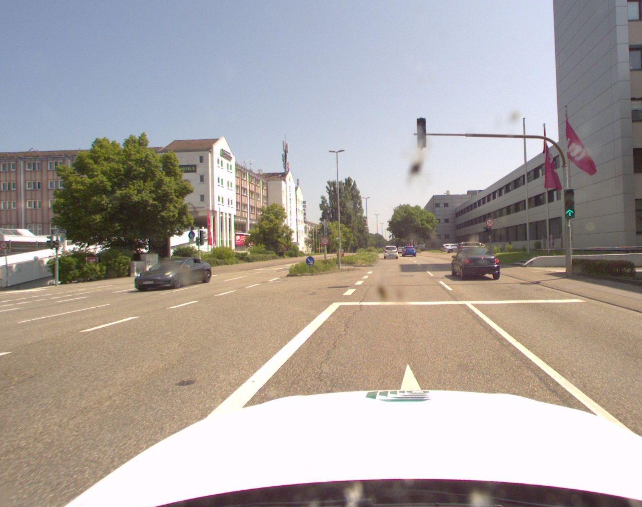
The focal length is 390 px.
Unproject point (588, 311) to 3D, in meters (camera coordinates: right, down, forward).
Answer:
(5.94, 1.29, 7.76)

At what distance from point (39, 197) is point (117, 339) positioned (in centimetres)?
7133

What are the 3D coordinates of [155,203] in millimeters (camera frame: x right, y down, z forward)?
(-11269, -3560, 30159)

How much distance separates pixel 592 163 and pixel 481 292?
17.2 meters

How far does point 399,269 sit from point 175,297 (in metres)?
13.7

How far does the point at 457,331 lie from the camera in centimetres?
655

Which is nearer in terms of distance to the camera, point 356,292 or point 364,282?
point 356,292

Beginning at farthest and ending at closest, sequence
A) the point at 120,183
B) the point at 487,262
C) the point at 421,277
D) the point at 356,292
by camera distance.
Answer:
1. the point at 120,183
2. the point at 421,277
3. the point at 487,262
4. the point at 356,292

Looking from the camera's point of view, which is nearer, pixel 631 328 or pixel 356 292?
pixel 631 328

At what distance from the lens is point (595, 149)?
24413mm

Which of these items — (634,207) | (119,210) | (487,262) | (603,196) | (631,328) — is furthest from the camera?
(119,210)

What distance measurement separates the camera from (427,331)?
6.73 metres

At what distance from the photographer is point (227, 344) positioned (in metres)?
6.60

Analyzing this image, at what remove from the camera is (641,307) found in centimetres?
757

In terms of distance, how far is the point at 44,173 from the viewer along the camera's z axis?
2656 inches

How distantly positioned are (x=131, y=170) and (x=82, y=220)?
4.44 meters

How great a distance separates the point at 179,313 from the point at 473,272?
34.6 ft

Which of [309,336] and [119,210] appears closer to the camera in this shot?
[309,336]

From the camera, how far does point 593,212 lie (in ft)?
82.3

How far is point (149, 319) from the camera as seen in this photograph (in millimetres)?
9998

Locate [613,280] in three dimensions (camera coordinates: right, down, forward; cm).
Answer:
(986, 94, 1157)

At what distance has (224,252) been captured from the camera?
44.9 metres

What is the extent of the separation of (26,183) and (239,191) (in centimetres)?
3002
